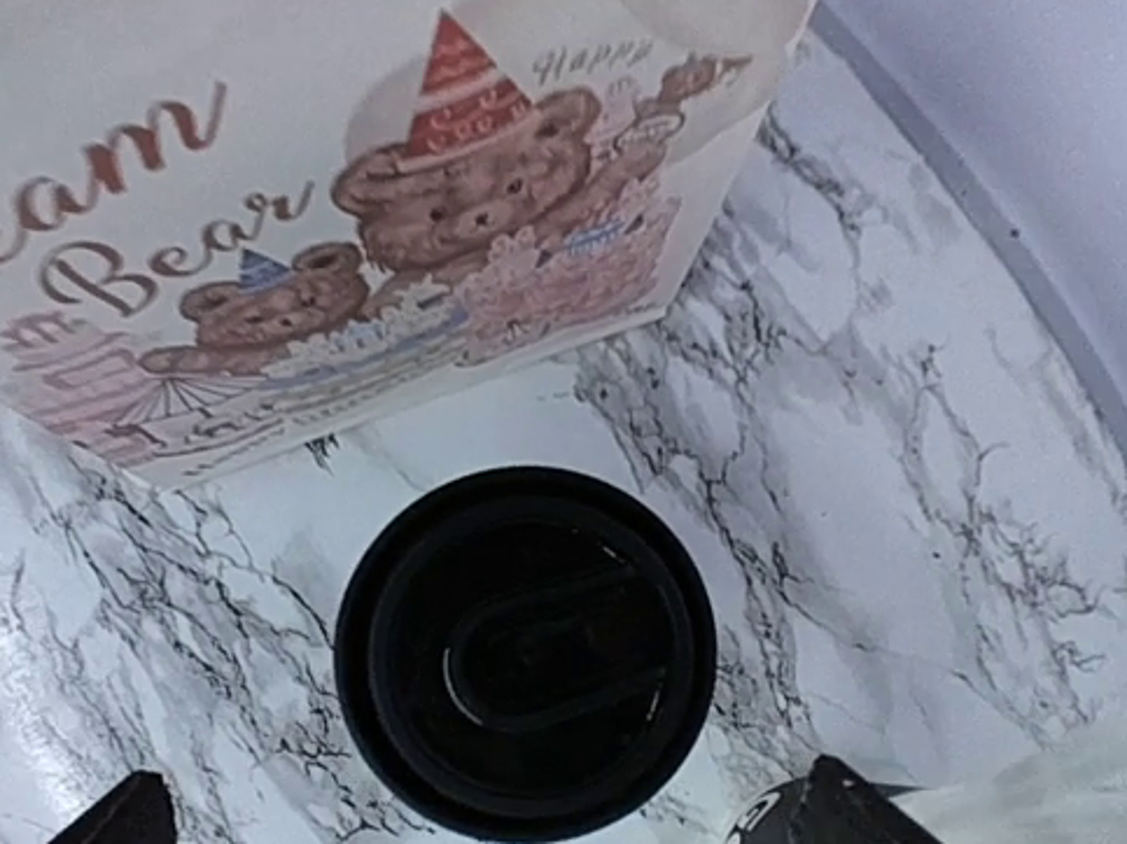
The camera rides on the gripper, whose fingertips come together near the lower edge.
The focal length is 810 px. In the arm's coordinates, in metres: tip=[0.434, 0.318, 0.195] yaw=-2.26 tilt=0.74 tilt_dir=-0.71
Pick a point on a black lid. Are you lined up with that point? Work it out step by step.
Black lid: at (526, 633)
Spot straight below the gripper: (477, 747)
Offset right in the picture ≈ 0.011 m
Offset up in the picture ≈ 0.026 m
Picture right, in the arm's axes = (cos(yaw), sin(yaw)) = (cos(-2.26), sin(-2.26)) = (-0.636, -0.772)
Picture up, in the arm's axes = (-sin(yaw), cos(yaw)) = (0.772, -0.636)
Move = offset right × picture right + offset up × picture up = 0.011 × (-0.636, -0.772) + 0.026 × (0.772, -0.636) = (0.013, -0.025) m
New position = tip + move = (0.434, 0.318) + (0.013, -0.025) = (0.447, 0.293) m
Length of the move = √(0.013² + (-0.025)²) = 0.028 m
Lined up (within 0.02 m)? 0.028 ≥ 0.02, so no
